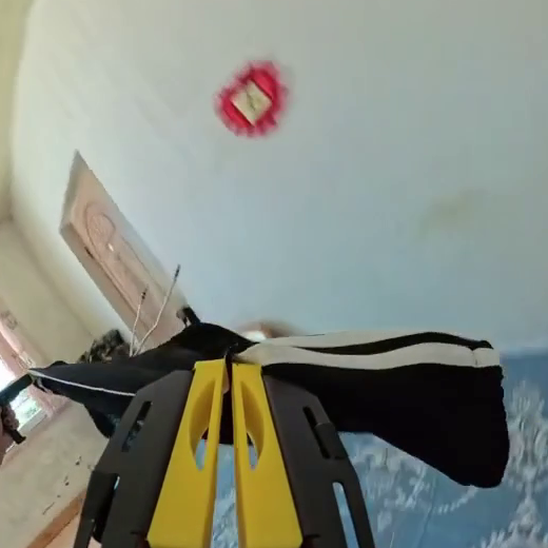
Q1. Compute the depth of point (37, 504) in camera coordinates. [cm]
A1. The camera is 187.4 cm from point (37, 504).

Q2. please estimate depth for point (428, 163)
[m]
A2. About 0.815 m from the camera.

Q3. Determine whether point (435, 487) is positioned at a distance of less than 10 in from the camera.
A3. No

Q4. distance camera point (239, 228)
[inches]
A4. The camera is 51.6 in from point (239, 228).

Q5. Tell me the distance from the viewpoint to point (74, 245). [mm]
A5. Point (74, 245) sits about 2378 mm away.

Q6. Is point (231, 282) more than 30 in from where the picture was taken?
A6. Yes

